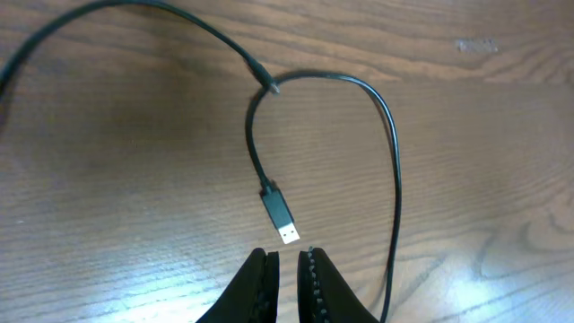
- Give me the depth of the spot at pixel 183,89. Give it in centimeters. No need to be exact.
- 20 centimeters
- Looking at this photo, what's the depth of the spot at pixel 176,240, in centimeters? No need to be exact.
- 19 centimeters
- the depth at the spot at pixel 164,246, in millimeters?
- 185 millimeters
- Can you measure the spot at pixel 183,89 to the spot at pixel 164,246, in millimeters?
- 105 millimeters
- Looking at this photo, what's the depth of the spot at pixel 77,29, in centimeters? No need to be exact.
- 18 centimeters
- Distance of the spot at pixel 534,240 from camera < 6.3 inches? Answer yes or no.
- No
